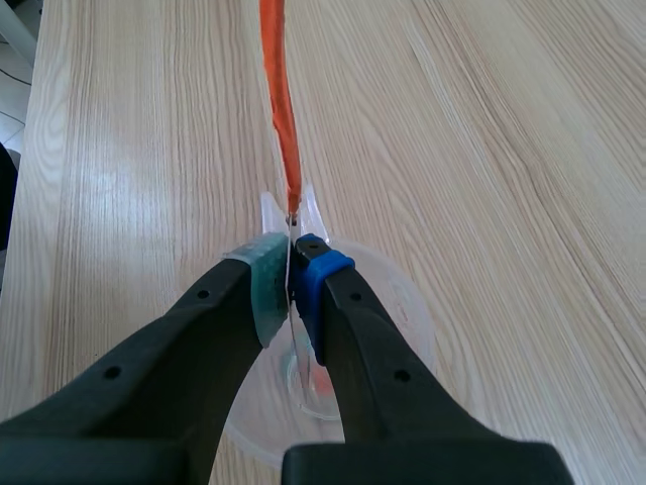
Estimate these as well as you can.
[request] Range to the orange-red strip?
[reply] 0.106 metres
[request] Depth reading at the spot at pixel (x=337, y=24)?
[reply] 0.372 metres
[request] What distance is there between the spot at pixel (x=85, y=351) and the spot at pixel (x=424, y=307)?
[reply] 0.220 metres
